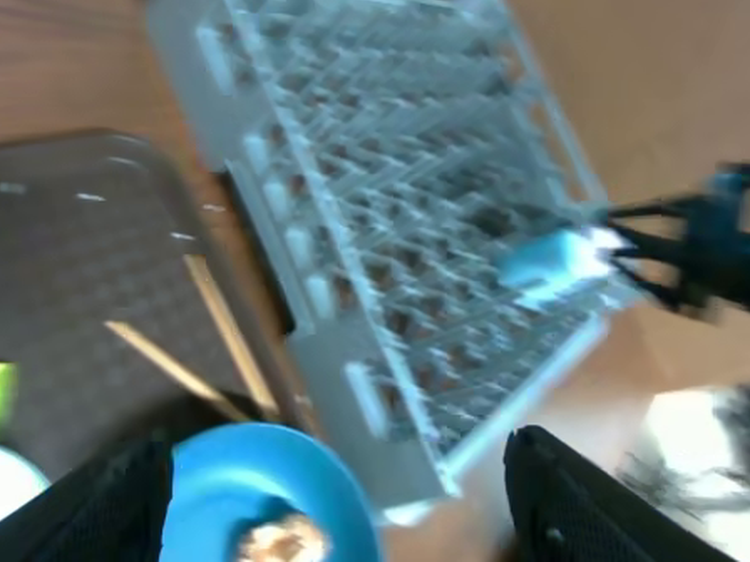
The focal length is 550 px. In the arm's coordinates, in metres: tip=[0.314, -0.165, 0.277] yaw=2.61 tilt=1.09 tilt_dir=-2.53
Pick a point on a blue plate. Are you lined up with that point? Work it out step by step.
Blue plate: at (260, 472)
Spot straight below the gripper: (16, 512)
Offset right in the image ≈ 0.141 m
Offset up in the image ≈ 0.031 m
Image right, in the arm's axes = (cos(yaw), sin(yaw)) = (cos(2.61), sin(2.61)) = (-0.862, 0.507)
Image up, in the arm's axes = (-sin(yaw), cos(yaw)) = (-0.507, -0.862)
Move = offset right × image right + offset up × image up = 0.141 × (-0.862, 0.507) + 0.031 × (-0.507, -0.862) = (-0.137, 0.045) m
New position = tip + move = (0.314, -0.165) + (-0.137, 0.045) = (0.177, -0.120) m
Distance to move = √((-0.137)² + 0.045²) = 0.144 m
Lined up (within 0.02 m)? 0.144 ≥ 0.02, so no
